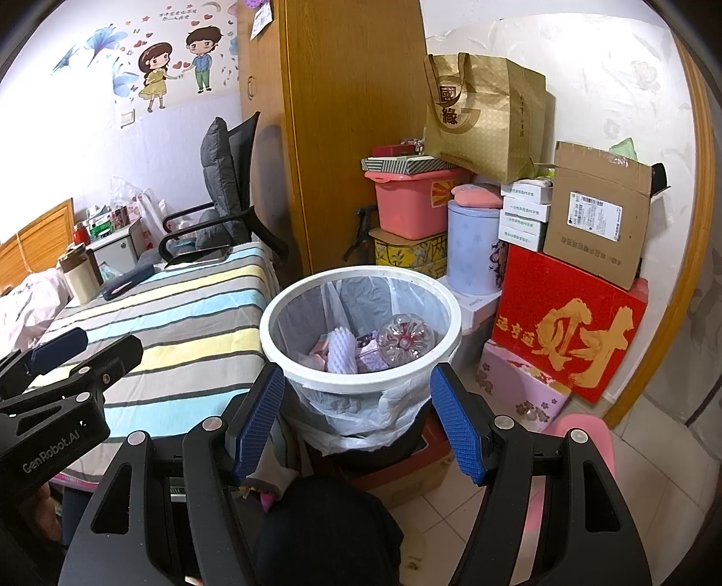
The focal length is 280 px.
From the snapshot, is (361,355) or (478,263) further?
(478,263)

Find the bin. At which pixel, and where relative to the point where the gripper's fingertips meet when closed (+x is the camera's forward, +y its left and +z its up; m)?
[357, 383], offset (0.098, -0.002, -0.036)

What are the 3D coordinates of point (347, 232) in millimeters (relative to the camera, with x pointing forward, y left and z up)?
(893, 22, 216)

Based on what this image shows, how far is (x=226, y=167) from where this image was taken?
62.3cm

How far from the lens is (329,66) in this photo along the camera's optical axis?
603 mm

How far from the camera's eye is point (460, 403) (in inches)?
3.39

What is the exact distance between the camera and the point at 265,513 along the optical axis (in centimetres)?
18.5

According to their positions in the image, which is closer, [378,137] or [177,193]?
[378,137]

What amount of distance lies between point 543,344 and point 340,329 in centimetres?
56.4

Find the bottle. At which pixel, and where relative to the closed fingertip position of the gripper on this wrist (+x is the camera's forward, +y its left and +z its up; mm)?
(406,338), offset (133, -50, -2)

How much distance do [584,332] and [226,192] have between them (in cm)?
96.7

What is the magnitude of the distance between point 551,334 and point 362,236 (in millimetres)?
649

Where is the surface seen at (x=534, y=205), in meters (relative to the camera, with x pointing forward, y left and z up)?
(0.490, -0.395, 0.204)

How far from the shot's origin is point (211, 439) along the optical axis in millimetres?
63

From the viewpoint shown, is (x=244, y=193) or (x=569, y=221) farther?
(x=244, y=193)

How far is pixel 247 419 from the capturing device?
0.07 m

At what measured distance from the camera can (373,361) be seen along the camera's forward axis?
1.148ft

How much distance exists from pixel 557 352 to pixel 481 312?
0.24 m

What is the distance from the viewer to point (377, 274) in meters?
0.42
